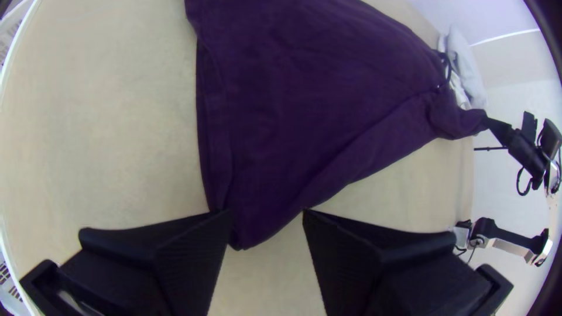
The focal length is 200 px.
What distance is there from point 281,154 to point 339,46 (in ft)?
0.476

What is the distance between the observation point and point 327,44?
0.616 feet

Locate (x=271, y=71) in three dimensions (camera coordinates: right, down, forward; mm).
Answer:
(4, -80, 167)

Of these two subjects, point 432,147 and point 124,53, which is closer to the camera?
point 124,53

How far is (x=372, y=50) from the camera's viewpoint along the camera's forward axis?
0.209 meters

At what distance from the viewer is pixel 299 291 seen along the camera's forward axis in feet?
0.611

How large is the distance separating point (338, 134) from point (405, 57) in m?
0.209

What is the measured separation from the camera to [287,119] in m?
0.174

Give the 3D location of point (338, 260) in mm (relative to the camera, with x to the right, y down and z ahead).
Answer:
(27, 37, 66)

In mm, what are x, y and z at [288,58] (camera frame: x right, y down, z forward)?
(21, -98, 175)

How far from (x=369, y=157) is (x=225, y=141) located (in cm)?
15.6

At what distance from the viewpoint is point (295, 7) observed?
0.568ft

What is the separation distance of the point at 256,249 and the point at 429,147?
347 mm

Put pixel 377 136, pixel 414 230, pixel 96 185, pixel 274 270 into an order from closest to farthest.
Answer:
pixel 96 185
pixel 274 270
pixel 377 136
pixel 414 230

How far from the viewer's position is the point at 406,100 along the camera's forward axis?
0.779ft

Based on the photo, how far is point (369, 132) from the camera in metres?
0.207

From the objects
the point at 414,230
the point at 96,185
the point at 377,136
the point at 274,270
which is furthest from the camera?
the point at 414,230

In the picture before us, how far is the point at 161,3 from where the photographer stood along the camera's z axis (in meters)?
0.138

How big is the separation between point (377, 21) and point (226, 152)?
29.2cm

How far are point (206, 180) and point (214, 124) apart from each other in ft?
0.146

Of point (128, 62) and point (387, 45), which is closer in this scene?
point (128, 62)

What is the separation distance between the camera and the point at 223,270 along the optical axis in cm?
16.0
